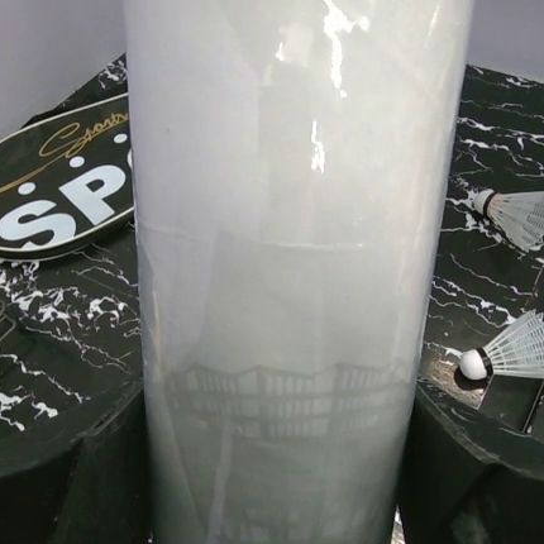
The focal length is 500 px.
How far does the long white tube at 294,123 sit from the gripper fingertips?
Approx. 3.5 inches
